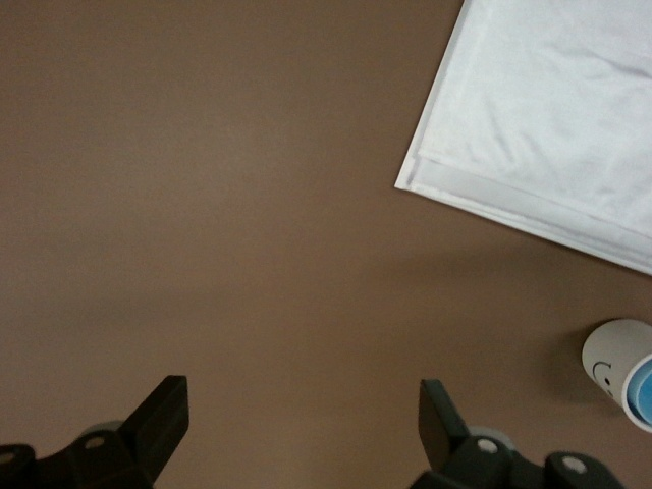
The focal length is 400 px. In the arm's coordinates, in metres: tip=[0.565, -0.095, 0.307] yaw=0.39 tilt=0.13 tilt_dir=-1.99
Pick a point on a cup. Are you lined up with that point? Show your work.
Cup: at (616, 351)
Spot straight below the gripper: (344, 255)
Offset right in the image: about 0.290 m
Offset up in the image: about -0.095 m
Image right, in the arm's axes = (cos(yaw), sin(yaw)) = (cos(0.39), sin(0.39)) = (0.925, 0.380)
Image up, in the arm's axes = (-sin(yaw), cos(yaw)) = (-0.380, 0.925)
Move = offset right * image right + offset up * image up = 0.290 * (0.925, 0.380) + (-0.095) * (-0.380, 0.925) = (0.304, 0.022) m
New position = tip + move = (0.565, -0.095) + (0.304, 0.022) = (0.869, -0.073) m
Length of the move = sqrt(0.304^2 + 0.022^2) = 0.305 m
Lined up (within 0.02 m)? 0.305 >= 0.02, so no
